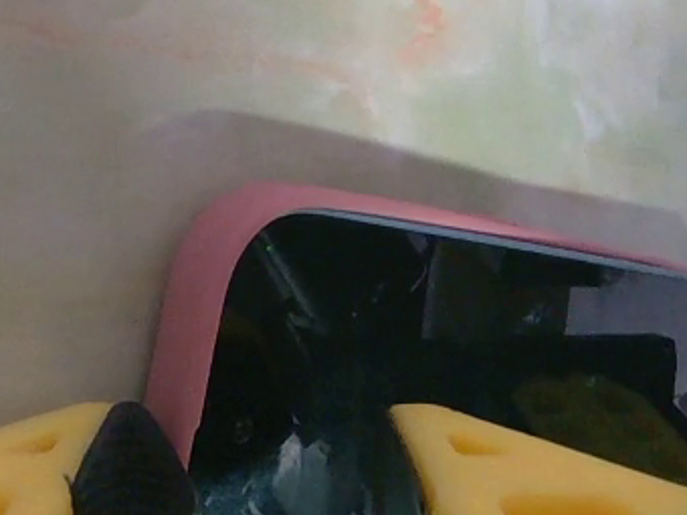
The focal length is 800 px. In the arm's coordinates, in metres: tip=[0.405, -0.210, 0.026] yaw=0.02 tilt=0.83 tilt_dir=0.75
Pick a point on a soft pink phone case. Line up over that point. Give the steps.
Soft pink phone case: pixel (199, 297)
Spot straight below the gripper: (249, 391)
Error right in the image: about -0.006 m
Error up in the image: about 0.012 m
Image right, in the arm's axes = (cos(yaw), sin(yaw)) = (cos(0.02), sin(0.02)) = (1.000, 0.020)
Image up, in the arm's axes = (-sin(yaw), cos(yaw)) = (-0.020, 1.000)
Move = error right * image right + error up * image up = -0.006 * (1.000, 0.020) + 0.012 * (-0.020, 1.000) = (-0.006, 0.012) m
New position = tip + move = (0.405, -0.210) + (-0.006, 0.012) = (0.399, -0.198) m
Length of the move = sqrt((-0.006)^2 + 0.012^2) = 0.013 m
Lined up already (within 0.02 m)? 0.013 < 0.02, so yes
